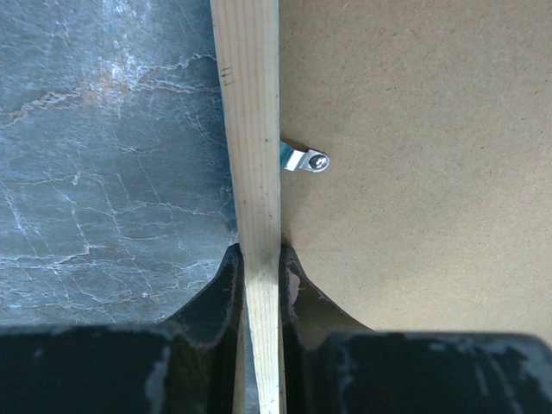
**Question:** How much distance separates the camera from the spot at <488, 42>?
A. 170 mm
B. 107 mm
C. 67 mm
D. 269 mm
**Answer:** B

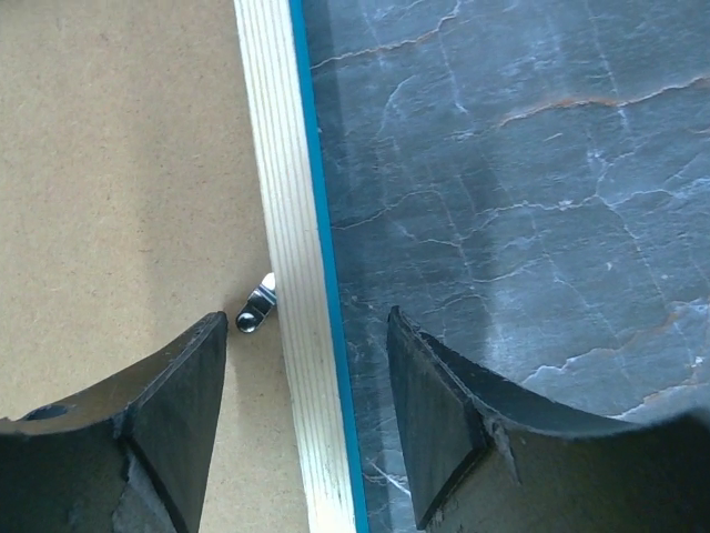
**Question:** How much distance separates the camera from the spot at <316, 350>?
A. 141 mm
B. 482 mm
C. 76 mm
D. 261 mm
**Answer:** A

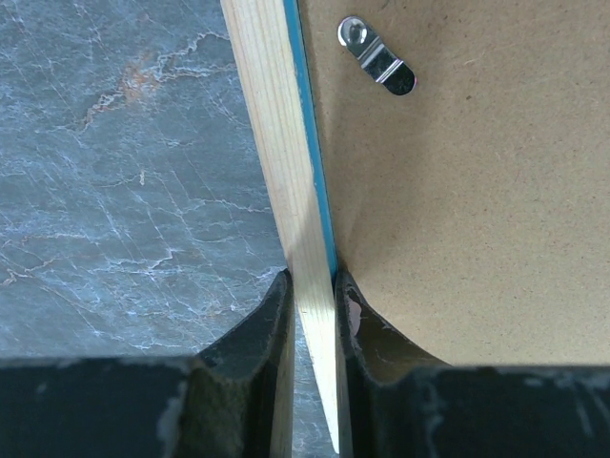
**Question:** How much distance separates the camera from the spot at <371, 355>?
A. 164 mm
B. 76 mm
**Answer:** B

